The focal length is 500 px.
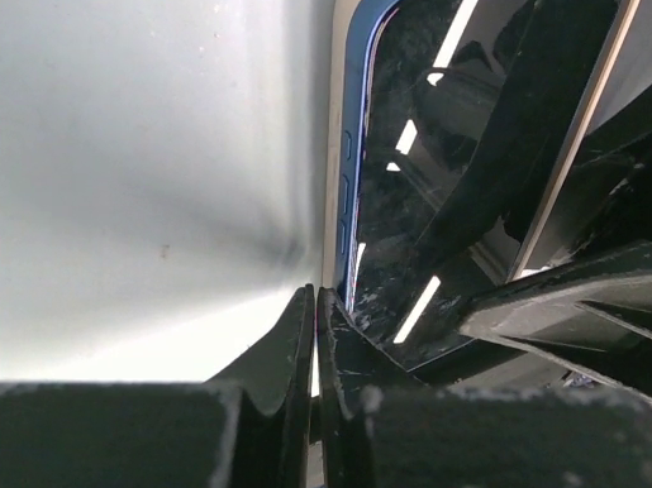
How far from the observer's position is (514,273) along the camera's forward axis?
0.626 ft

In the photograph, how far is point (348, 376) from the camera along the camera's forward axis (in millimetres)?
82

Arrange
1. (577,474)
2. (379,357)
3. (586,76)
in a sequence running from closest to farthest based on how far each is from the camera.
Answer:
(577,474) → (379,357) → (586,76)

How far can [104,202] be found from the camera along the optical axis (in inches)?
4.04

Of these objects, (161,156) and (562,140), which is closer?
(161,156)

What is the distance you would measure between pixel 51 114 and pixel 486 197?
124mm

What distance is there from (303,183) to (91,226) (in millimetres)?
53

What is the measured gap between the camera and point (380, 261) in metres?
0.155

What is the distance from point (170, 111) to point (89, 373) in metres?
0.078

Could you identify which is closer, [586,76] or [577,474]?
[577,474]

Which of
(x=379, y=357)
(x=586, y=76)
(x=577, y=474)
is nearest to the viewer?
(x=577, y=474)

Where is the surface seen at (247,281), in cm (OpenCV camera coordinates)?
(-2.3, 1.1, 14.4)

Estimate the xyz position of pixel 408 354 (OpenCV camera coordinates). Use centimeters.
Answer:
(3.5, 4.7, 20.9)

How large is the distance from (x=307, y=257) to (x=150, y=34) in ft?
0.269

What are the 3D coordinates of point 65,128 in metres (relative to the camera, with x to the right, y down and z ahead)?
(-0.047, -0.021, 0.089)

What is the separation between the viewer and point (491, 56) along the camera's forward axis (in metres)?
0.121

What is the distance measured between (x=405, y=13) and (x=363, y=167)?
3.8 cm

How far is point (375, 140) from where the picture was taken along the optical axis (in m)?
0.123

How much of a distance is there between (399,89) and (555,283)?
0.253 ft

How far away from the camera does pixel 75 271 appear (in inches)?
4.31

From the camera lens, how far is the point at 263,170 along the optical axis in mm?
121

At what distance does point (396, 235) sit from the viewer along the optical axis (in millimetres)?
151
